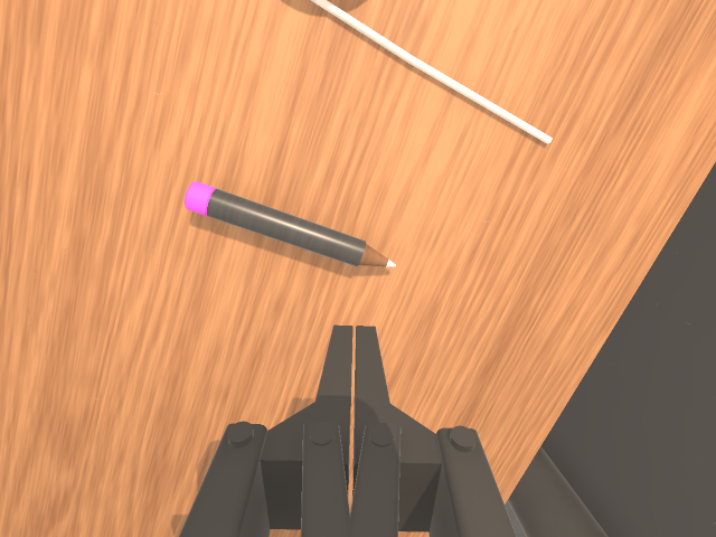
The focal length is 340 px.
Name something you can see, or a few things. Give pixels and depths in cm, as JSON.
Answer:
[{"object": "marker", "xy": [281, 226], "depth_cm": 18.0}]

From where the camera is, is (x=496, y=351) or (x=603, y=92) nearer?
(x=603, y=92)

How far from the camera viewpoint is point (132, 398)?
0.723 feet

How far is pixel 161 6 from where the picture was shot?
6.40 inches

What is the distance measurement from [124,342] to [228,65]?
171mm

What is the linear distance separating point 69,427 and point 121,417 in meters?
0.034

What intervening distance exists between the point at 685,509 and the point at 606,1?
47.6cm

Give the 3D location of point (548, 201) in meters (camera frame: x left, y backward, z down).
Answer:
(-0.113, -0.202, -0.039)

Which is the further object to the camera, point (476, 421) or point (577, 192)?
point (476, 421)

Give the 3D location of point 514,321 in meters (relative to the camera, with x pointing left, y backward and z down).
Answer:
(-0.102, -0.223, 0.035)

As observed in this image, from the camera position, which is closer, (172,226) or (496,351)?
(172,226)

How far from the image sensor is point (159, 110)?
17.5 centimetres

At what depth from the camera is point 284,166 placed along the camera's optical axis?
18.7 centimetres

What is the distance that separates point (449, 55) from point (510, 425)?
24.2cm

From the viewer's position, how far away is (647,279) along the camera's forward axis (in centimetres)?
47.3

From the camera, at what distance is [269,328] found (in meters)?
0.213

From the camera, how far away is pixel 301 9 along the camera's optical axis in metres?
0.167

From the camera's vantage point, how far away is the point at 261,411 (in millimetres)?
229
